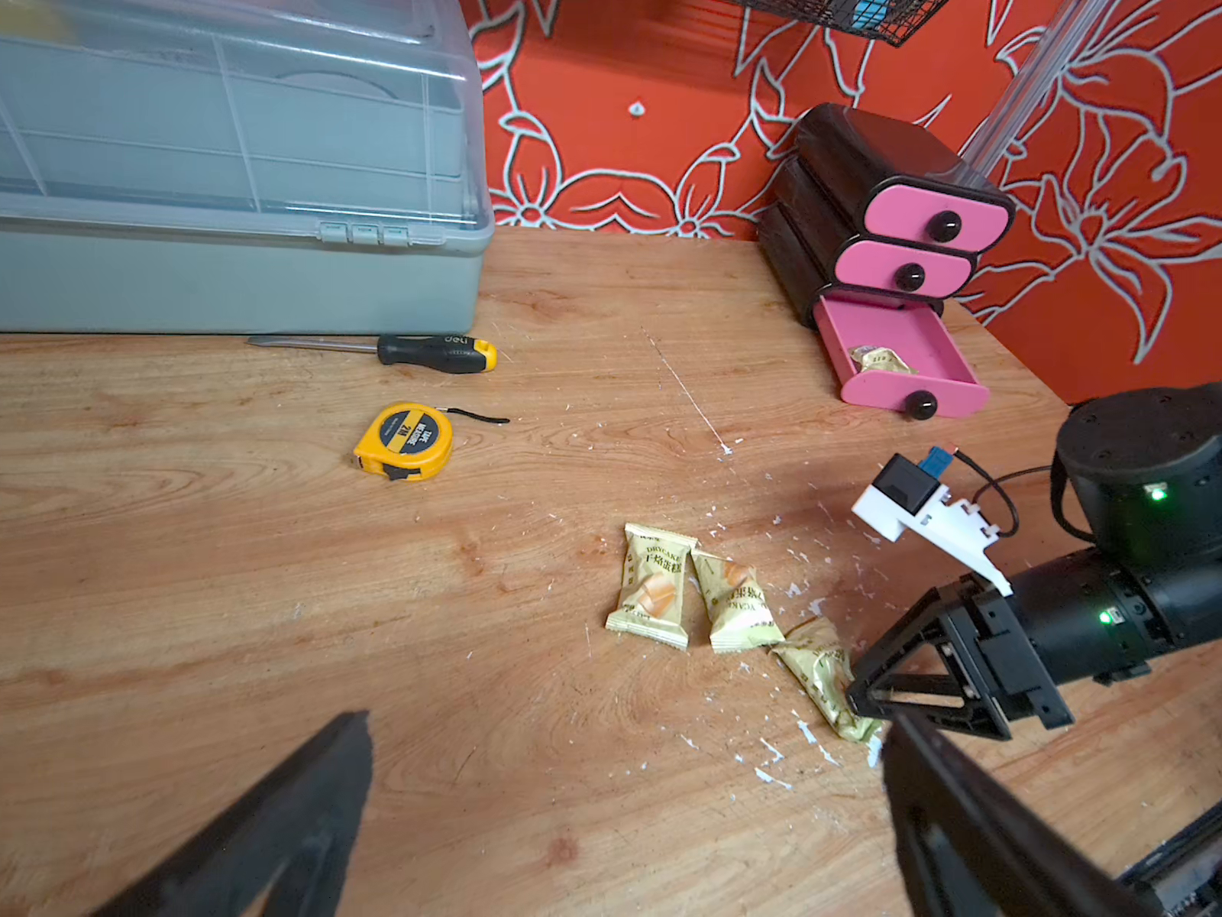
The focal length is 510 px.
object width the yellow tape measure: 6 cm.
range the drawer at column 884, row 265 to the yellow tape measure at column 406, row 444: 54 cm.
